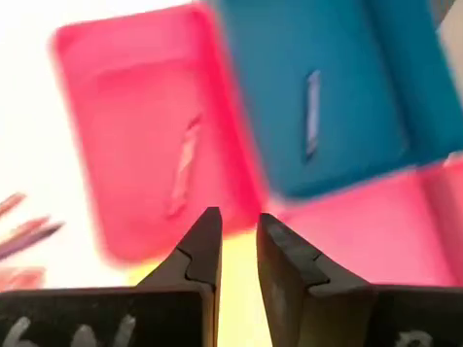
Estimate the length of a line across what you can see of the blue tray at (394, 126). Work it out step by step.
Actual size ~ 19.0 cm
Edge pixels: (245, 104), (437, 41)
Size in pixels = sqrt((437 - 245)**2 + (104 - 41)**2) = 202 px
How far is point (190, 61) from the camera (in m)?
0.31
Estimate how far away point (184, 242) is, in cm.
7.9
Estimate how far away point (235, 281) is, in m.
0.30
